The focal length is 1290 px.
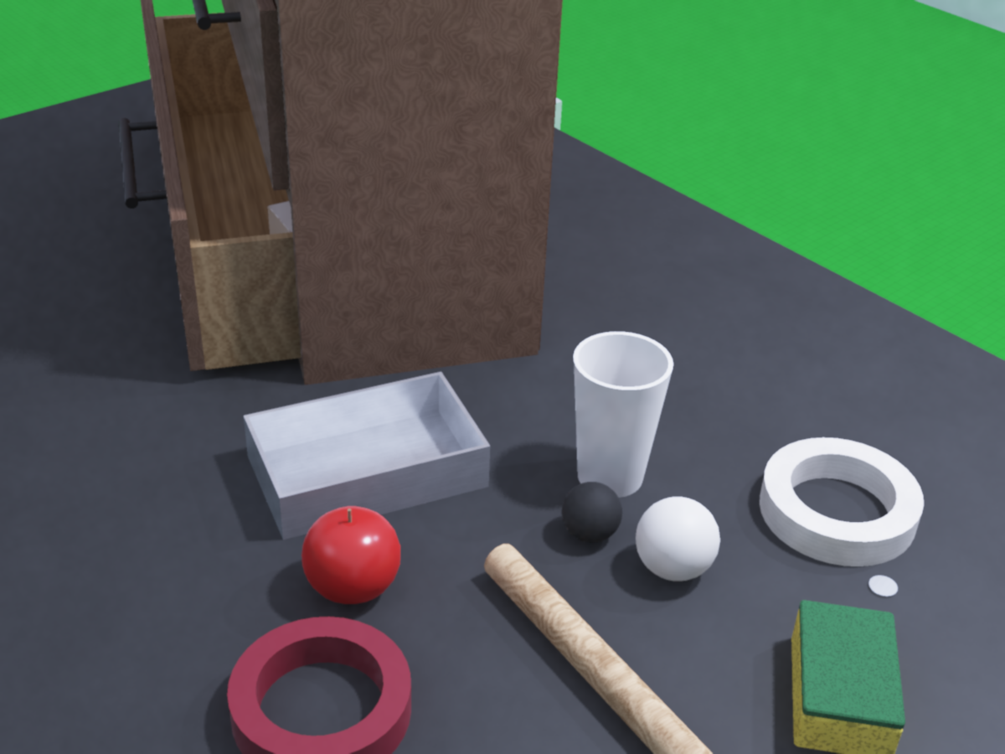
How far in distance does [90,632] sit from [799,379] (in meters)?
0.597

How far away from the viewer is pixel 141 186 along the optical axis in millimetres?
1314

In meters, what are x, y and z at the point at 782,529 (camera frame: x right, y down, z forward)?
(0.200, 0.108, 0.921)

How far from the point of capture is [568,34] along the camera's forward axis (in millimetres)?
4094

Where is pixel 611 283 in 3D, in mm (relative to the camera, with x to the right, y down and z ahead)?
(101, -86, 1197)

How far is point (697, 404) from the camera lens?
3.453 ft

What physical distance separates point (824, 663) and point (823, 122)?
3.066 meters

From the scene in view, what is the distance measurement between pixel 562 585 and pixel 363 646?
153 mm

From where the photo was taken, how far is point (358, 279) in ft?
3.310

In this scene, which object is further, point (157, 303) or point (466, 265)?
point (157, 303)

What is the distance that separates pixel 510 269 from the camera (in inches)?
41.01

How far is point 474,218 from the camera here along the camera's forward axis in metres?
1.004

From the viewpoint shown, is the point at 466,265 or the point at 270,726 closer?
the point at 270,726

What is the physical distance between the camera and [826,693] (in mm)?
768

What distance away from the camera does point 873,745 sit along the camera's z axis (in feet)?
2.514

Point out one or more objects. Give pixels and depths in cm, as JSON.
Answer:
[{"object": "tray", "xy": [363, 447], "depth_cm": 98.8}]

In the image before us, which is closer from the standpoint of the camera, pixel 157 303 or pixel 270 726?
pixel 270 726

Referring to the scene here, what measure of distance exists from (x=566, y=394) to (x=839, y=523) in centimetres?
25.3
